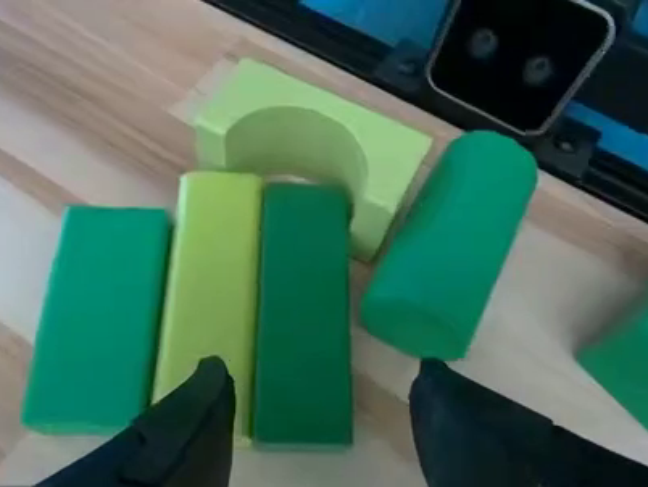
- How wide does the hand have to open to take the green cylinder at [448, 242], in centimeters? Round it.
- 3 centimeters
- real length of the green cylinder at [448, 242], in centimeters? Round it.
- 7 centimeters
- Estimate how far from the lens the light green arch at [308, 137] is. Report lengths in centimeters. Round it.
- 15 centimeters
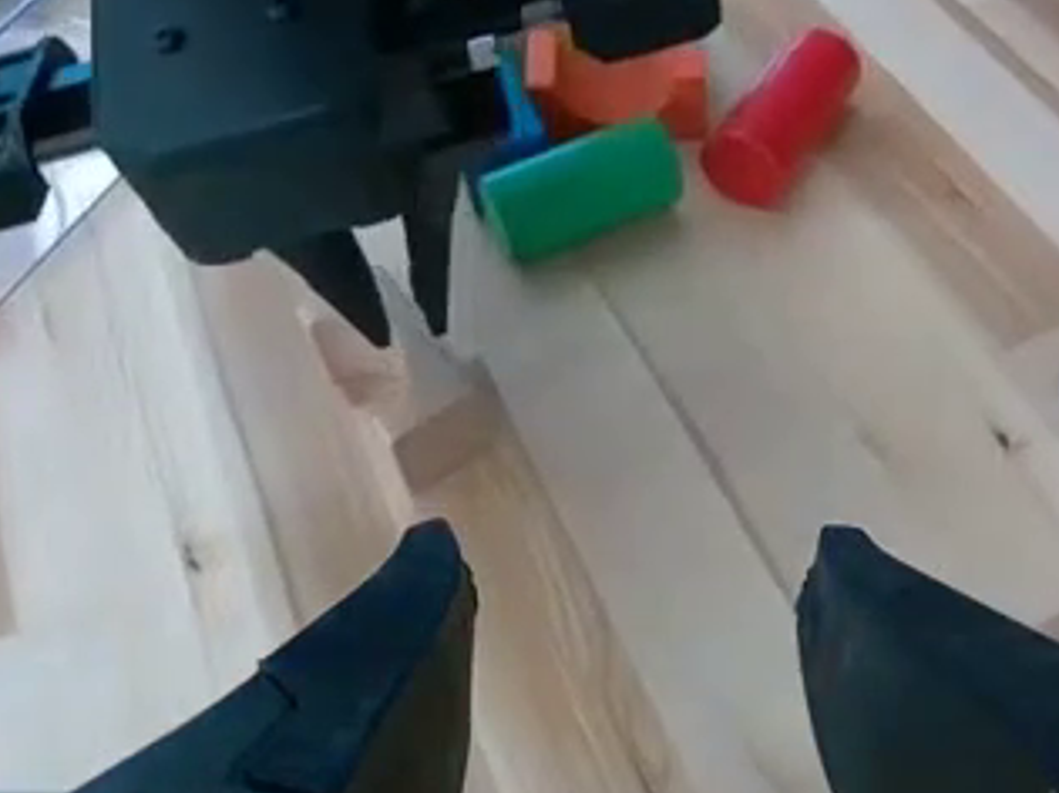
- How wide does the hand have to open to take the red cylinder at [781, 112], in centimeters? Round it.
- 3 centimeters
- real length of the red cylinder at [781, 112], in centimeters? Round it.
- 7 centimeters
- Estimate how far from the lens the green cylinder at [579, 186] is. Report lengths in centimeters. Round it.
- 35 centimeters
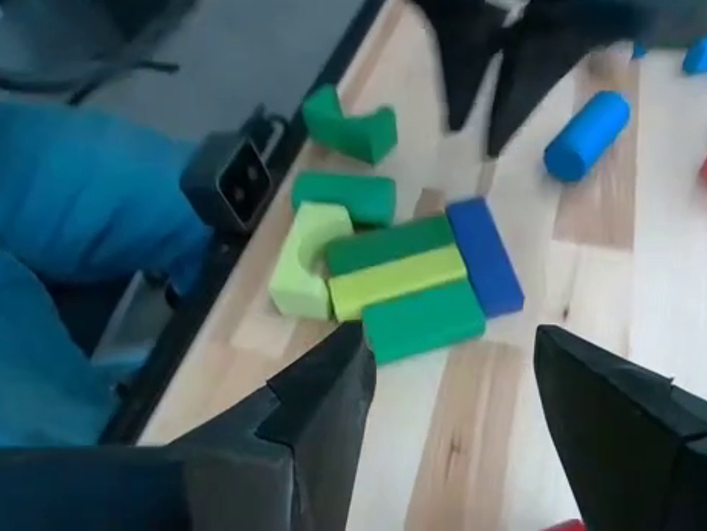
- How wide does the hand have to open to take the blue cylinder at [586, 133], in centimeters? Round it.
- 3 centimeters
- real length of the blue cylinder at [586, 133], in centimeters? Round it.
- 7 centimeters
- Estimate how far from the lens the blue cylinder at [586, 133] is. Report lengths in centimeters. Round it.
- 31 centimeters
